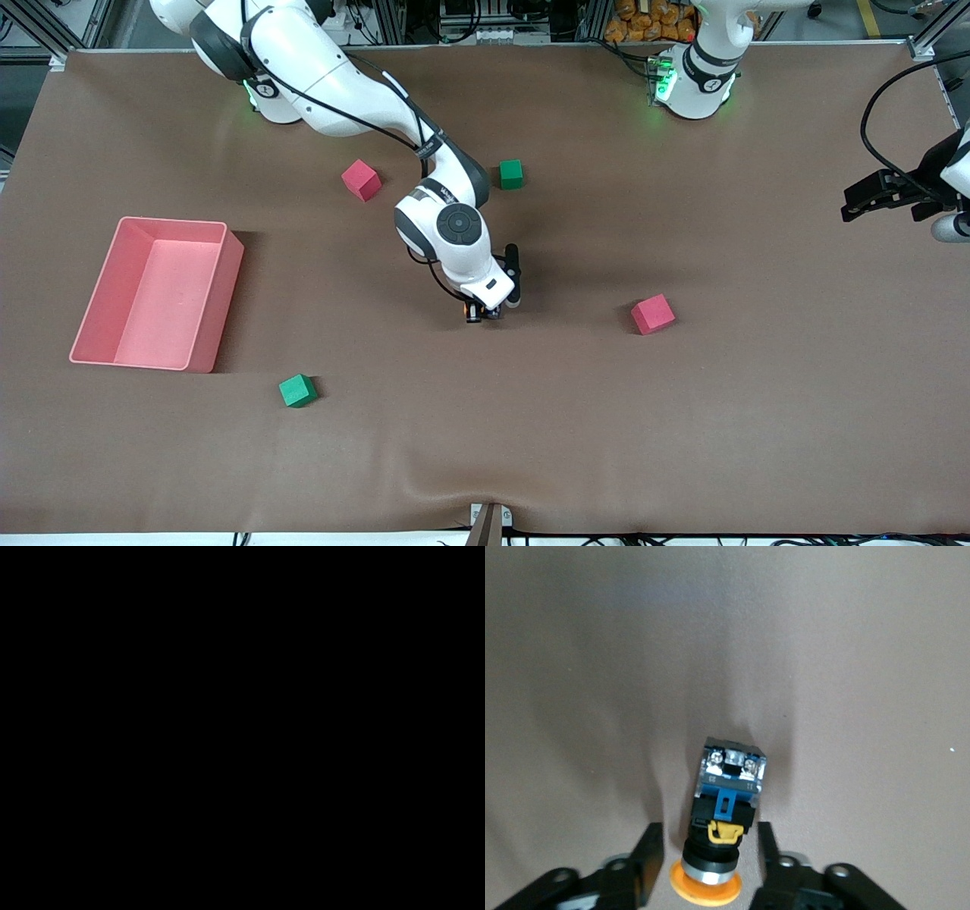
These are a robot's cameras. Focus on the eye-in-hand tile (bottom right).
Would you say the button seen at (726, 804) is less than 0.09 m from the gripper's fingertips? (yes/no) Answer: Yes.
